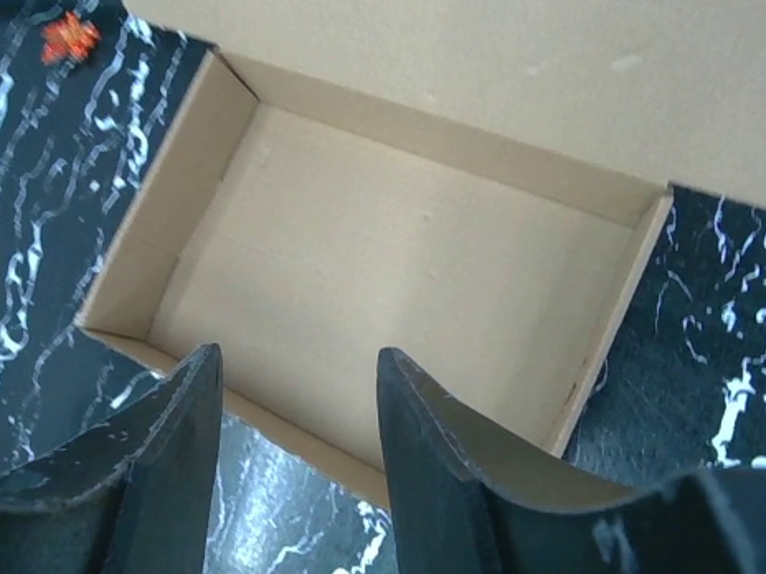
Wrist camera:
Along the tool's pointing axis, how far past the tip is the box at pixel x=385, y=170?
0.221 metres more.
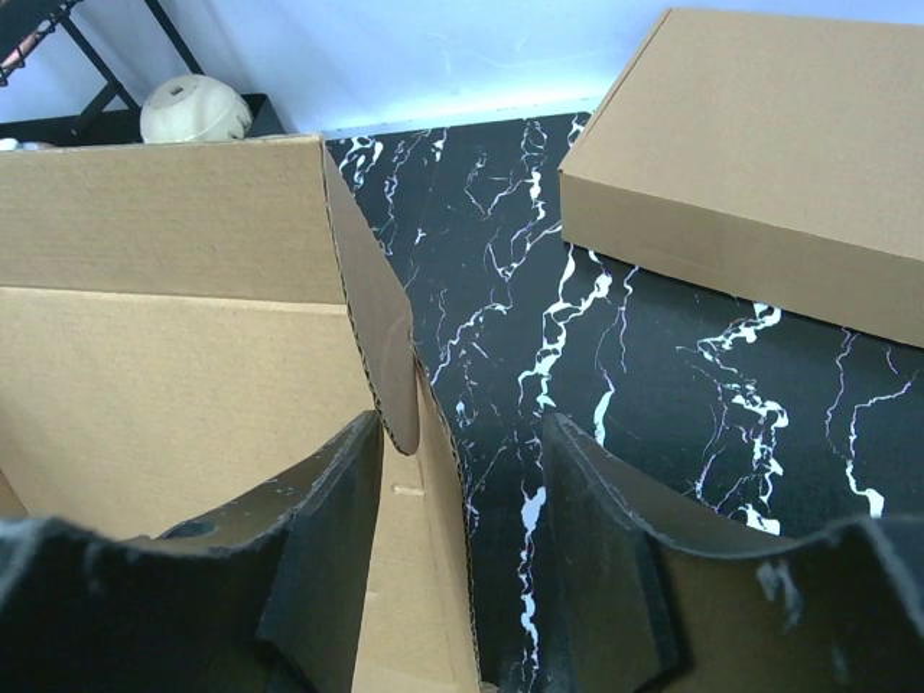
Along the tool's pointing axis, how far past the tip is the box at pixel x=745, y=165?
0.220 metres more.
